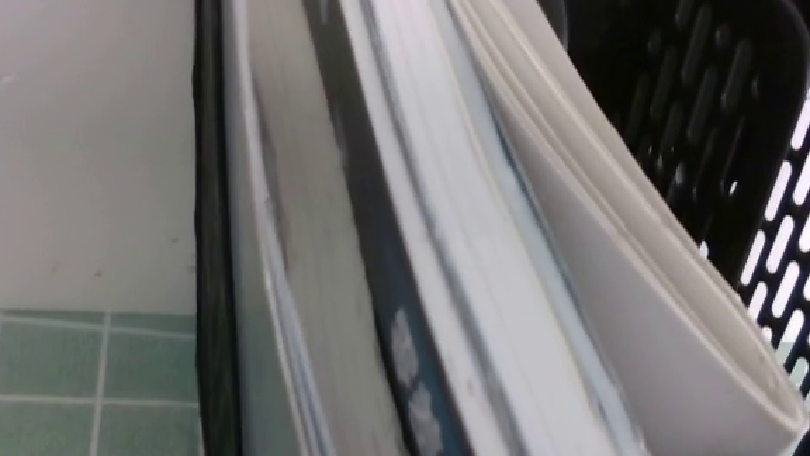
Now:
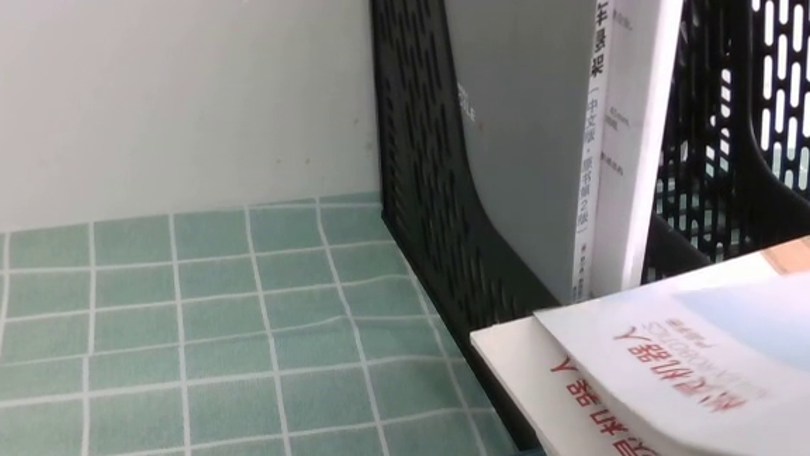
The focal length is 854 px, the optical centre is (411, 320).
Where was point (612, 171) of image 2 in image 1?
out of view
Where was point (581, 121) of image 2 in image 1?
out of view
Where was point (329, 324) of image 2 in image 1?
out of view
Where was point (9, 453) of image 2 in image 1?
out of view
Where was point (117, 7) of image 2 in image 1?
out of view
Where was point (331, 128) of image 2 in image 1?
[138, 243]
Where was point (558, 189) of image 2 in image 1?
out of view
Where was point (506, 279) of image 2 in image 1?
out of view
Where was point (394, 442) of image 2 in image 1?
out of view
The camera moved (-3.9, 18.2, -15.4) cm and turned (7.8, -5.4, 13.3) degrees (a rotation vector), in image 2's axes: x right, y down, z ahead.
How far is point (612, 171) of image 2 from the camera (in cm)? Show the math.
Same point in image 1: out of view, so can't triangulate
Depth ~ 32.8 cm
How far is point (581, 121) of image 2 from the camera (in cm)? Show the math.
Same point in image 1: out of view, so can't triangulate
Depth ~ 31.7 cm
